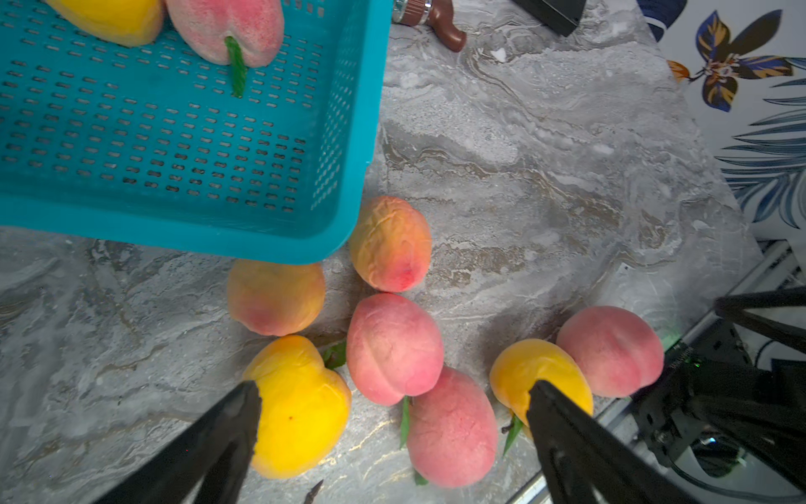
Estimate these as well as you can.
1. camera view, up or down, to get the fingers pointed at the teal perforated plastic basket @ (174, 231)
Reply in plain English.
As shown by the wrist cam, the gripper reaches the teal perforated plastic basket @ (174, 231) in aim by moving up.
2. How far is the teal perforated plastic basket @ (174, 231) displaced sideways from the gripper fingers? Reply in plain English.
The sideways correction needed to align the end effector with the teal perforated plastic basket @ (174, 231) is 11.0cm left.
3. The teal perforated plastic basket @ (174, 231): how far in front of the fingers, along the direction the hand points? Reply in plain English.
The fingertips would draw even with the teal perforated plastic basket @ (174, 231) after a forward move of 6.4cm.
